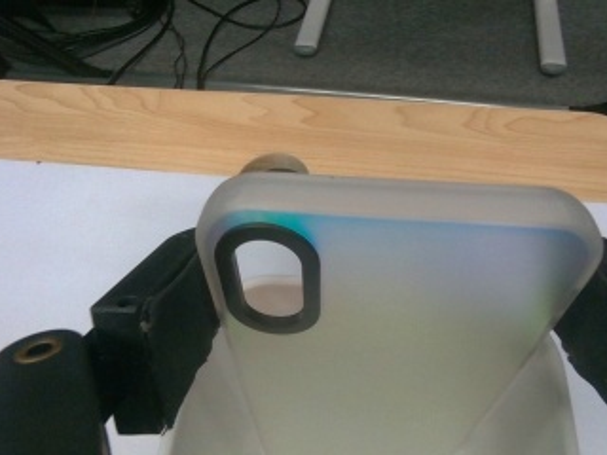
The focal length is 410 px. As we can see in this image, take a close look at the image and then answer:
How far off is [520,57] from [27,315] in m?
1.416

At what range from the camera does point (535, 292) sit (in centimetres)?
7.0

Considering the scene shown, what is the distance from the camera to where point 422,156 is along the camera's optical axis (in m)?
0.286

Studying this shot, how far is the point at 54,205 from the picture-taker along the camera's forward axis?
0.269m

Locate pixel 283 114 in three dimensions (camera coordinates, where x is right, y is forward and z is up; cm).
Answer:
(-1.4, 31.9, 8.7)

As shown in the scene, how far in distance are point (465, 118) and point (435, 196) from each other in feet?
0.877

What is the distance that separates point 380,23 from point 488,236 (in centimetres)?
148.9

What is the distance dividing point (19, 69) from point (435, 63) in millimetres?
1309

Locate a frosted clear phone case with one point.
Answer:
[395, 313]

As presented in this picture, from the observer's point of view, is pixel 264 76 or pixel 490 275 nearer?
pixel 490 275

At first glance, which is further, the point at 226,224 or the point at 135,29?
the point at 135,29

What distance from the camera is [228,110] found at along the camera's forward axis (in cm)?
32.7

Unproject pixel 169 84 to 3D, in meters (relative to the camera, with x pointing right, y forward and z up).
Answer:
(-0.407, 1.306, 0.441)

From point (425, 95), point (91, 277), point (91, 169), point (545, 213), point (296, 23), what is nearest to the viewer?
point (545, 213)

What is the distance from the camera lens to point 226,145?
309mm

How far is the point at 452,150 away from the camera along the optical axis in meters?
0.286

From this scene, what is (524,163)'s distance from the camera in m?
0.274

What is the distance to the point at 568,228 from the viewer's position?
6.2 centimetres
